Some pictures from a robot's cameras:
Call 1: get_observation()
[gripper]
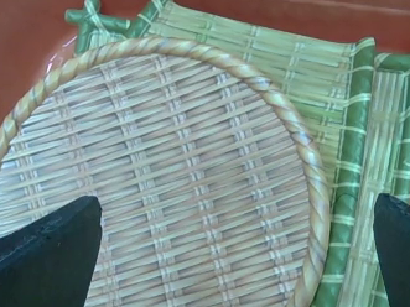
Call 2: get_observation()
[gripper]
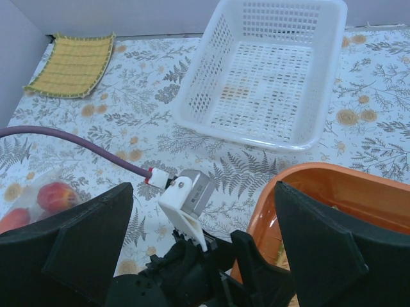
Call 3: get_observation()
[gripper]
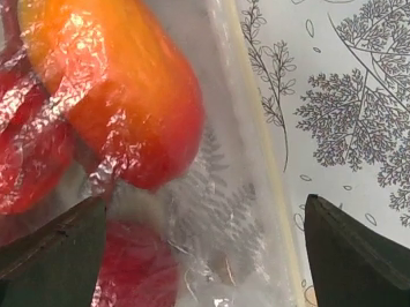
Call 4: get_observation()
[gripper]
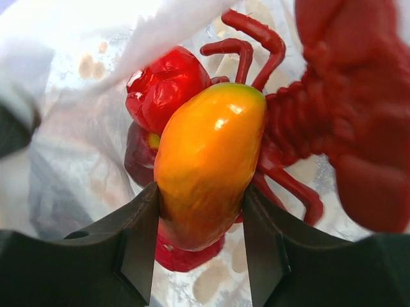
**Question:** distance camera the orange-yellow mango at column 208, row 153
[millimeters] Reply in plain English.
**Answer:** 111 mm.

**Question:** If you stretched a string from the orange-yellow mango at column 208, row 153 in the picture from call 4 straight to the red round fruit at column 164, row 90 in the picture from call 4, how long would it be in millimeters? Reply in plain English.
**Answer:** Somewhere around 65 mm.

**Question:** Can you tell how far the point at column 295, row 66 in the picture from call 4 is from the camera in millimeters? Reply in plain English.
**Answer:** 250 mm or so.

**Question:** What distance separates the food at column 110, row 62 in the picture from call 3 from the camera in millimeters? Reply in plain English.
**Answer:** The food at column 110, row 62 in the picture from call 3 sits about 191 mm away.

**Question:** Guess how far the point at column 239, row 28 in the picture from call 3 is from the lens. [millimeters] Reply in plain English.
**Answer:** Looks like 234 mm.

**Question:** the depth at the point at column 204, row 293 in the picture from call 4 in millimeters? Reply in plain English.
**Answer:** Looks like 318 mm.

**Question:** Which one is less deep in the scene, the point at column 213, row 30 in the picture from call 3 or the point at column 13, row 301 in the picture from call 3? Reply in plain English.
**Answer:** Should be the point at column 13, row 301 in the picture from call 3.

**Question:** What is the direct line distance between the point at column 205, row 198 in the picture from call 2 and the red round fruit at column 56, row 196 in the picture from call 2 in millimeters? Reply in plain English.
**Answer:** It comes to 405 mm.

